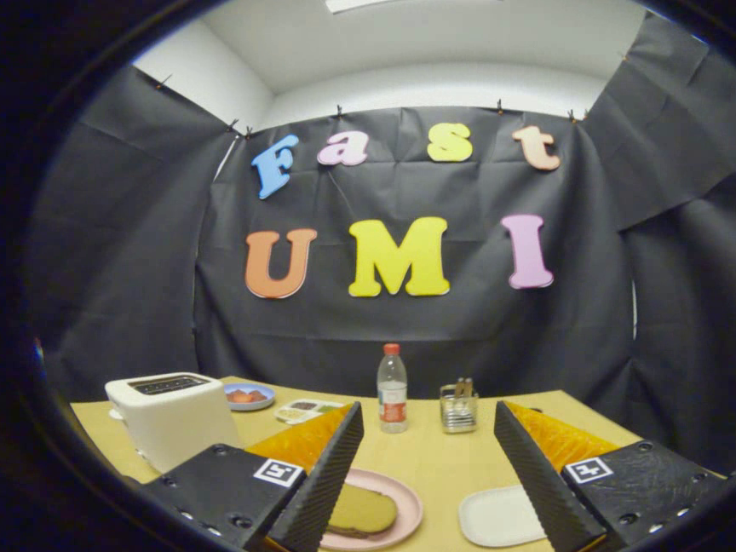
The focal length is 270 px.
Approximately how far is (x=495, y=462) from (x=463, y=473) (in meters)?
0.06

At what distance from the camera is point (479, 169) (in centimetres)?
97.8

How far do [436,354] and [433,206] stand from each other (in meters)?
0.62

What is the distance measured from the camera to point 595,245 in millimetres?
750

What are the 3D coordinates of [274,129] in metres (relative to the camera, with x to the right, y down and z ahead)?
(-0.571, -0.893, 1.228)

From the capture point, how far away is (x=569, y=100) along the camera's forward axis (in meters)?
0.89

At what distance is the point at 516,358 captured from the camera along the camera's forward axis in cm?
81.7

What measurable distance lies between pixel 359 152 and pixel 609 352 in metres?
1.38

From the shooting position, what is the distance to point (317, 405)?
0.68 metres

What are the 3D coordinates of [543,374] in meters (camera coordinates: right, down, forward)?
(0.605, 0.413, 0.775)

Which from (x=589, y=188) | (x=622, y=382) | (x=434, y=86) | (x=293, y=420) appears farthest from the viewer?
(x=434, y=86)

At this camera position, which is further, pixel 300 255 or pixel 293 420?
pixel 300 255

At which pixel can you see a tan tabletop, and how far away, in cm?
[428, 475], 31.3 cm

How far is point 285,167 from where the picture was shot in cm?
115.7

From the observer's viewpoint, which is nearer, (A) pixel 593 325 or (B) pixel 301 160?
(A) pixel 593 325

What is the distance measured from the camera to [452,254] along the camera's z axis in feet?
3.10

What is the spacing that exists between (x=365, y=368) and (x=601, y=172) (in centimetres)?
133.2

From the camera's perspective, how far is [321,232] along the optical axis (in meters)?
1.07
